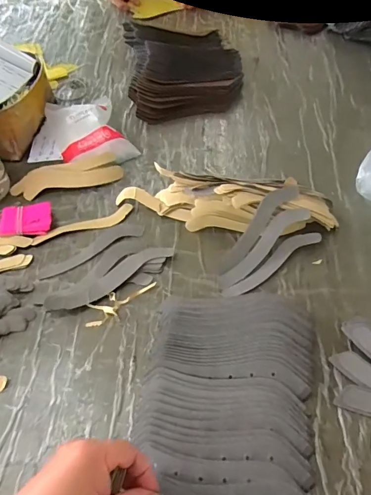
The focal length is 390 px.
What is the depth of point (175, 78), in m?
0.713
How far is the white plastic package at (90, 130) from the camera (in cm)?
66.7
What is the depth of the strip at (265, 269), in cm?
49.6
